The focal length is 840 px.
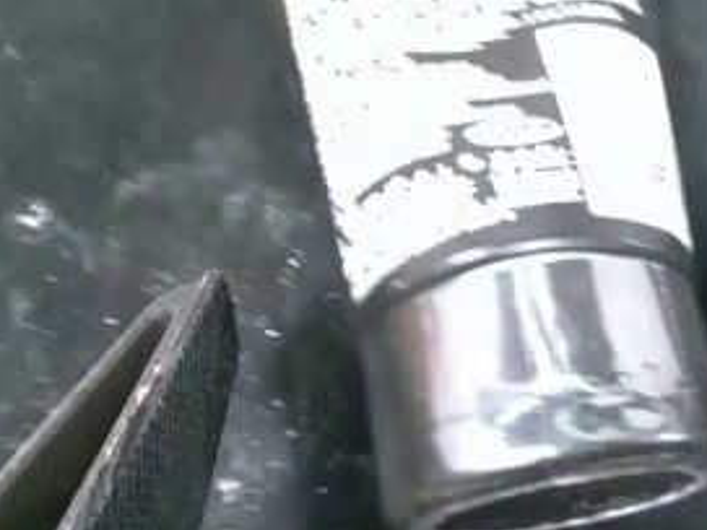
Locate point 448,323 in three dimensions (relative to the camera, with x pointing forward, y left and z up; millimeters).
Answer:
(104, -12, -7)

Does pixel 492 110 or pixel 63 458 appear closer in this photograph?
pixel 63 458

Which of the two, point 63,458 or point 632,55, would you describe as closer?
point 63,458

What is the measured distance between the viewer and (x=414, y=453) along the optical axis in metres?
0.10

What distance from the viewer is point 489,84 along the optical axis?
4.72 inches

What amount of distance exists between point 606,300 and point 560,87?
0.114 ft

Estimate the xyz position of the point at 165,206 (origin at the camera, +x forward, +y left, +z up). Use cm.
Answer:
(15.6, 3.2, 1.0)

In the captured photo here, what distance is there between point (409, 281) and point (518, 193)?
0.02 meters

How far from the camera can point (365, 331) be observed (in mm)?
116

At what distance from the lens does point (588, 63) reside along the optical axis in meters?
0.12

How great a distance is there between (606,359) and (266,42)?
9.6cm

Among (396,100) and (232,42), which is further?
(232,42)

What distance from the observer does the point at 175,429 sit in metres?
0.10

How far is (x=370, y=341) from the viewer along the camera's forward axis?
116 millimetres

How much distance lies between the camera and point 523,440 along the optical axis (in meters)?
0.10

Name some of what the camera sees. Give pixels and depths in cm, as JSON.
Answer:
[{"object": "shiny wide cap", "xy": [547, 396], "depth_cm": 9.6}, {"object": "black squeeze tube", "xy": [482, 87], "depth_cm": 12.0}]

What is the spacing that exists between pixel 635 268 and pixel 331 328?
6.0 centimetres

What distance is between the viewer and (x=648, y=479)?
0.10 meters
